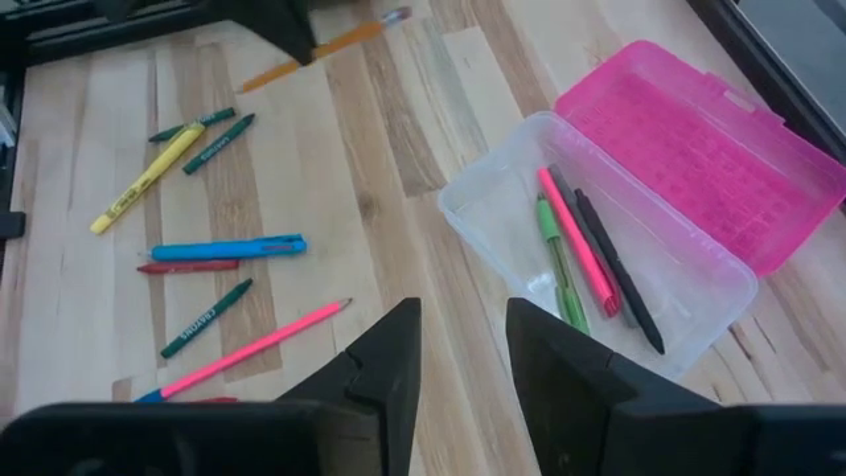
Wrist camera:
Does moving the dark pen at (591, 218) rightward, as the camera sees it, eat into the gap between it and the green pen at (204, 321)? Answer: no
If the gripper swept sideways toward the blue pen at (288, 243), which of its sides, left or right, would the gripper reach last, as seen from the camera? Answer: left
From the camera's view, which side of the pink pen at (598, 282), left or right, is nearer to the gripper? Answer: left
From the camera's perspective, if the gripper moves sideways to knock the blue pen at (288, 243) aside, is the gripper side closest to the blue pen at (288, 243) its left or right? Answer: left
